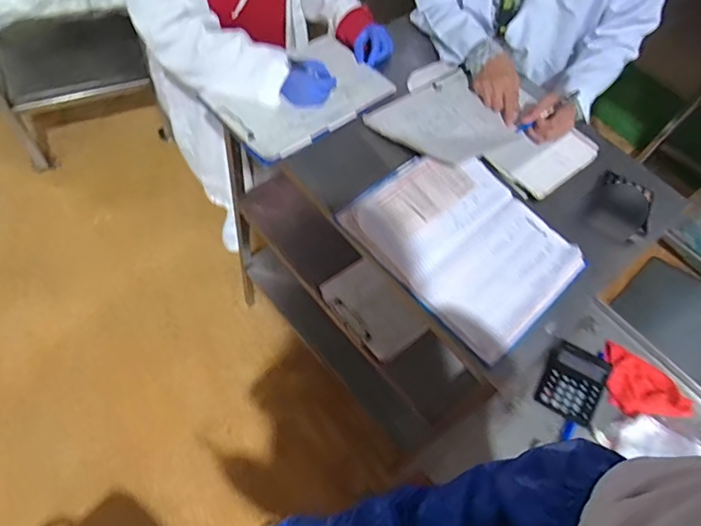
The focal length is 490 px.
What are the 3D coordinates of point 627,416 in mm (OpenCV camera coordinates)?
(534, 297, 939)

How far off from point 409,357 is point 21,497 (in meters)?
1.261

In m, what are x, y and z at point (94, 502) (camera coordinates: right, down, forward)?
(-0.763, 0.715, 1.459)

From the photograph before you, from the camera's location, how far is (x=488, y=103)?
101.8 centimetres

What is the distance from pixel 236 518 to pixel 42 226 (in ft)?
4.597

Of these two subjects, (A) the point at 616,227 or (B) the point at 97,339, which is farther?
(B) the point at 97,339

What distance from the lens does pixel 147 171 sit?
217.5cm

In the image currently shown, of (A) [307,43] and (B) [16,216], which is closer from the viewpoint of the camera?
(A) [307,43]

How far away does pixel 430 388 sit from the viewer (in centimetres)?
103.7

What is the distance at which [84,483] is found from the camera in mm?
1471

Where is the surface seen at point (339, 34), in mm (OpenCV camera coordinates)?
(-25, -527, 1124)

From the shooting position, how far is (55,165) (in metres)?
2.121

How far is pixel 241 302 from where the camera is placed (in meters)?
1.813

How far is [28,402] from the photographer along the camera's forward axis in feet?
5.204

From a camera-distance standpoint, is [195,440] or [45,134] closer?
[195,440]

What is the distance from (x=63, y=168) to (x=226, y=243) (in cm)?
84.1

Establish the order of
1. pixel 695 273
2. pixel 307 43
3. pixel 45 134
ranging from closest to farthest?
pixel 307 43 < pixel 45 134 < pixel 695 273

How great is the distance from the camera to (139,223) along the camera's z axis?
203.5 cm

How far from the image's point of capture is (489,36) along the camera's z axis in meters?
1.083

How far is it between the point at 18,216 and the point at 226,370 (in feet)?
3.790

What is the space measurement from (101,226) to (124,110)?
0.568 meters

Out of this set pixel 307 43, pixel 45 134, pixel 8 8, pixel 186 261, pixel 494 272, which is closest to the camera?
pixel 494 272

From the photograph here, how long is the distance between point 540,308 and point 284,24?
0.916 metres
